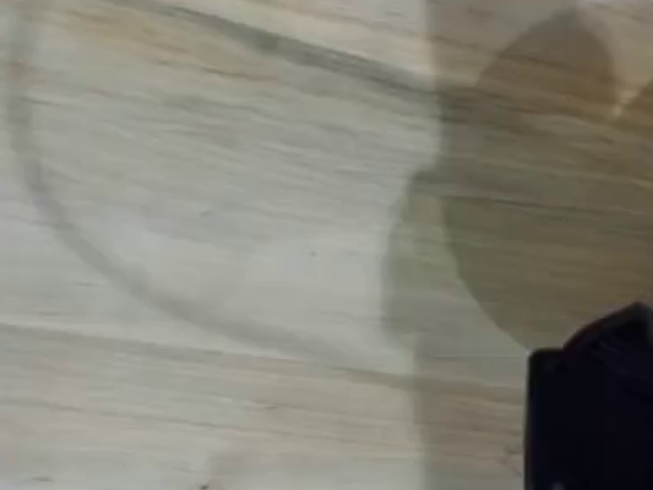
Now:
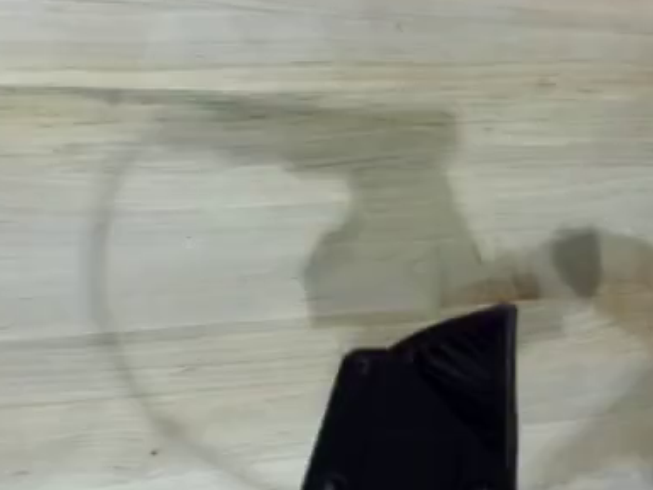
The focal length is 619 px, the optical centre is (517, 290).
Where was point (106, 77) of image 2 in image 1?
[260, 10]
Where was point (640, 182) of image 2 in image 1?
out of view
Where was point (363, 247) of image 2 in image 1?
[521, 313]
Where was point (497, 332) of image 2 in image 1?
on the gripper
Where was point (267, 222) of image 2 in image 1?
[417, 257]
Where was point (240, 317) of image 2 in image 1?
[349, 362]
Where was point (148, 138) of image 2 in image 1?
[296, 112]
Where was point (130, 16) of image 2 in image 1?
out of view
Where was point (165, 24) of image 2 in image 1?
out of view
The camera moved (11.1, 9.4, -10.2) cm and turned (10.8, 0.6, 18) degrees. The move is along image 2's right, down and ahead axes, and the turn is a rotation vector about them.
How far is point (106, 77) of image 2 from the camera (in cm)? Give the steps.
In image 1: (260, 10)
Lens distortion: small
With the camera's turn undone = (260, 10) rotated by (-10.8, -0.6, -18) degrees = (213, 226)
Parallax in y = 226 − 77 = 149 px
Pixels from centre = 226 − 290 = -64 px
Depth = (focal length × move down − pixels from centre × move ahead) / parallax = (619 × 9.4 − (-64) × (-10.2)) / 149 = (5818.6 − 652.8) / 149 = 5165.8 / 149 = 34.7 cm
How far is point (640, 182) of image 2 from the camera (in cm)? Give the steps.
In image 1: out of view, so can't triangulate
Depth ≈ 45.4 cm
